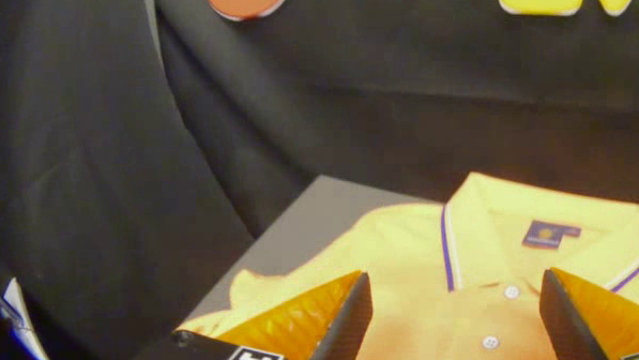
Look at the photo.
the spot at pixel <480, 343> depth (cm): 16.1
nearer to lens (the spot at pixel <367, 61> / the spot at pixel <499, 73>): spot at pixel <499, 73>
estimated depth of the spot at pixel <313, 325> (cm): 11.3
the spot at pixel <504, 302> vs the spot at pixel <578, 186> nearer: spot at pixel <504, 302>
the spot at pixel <538, 72> depth estimate (cm): 41.0
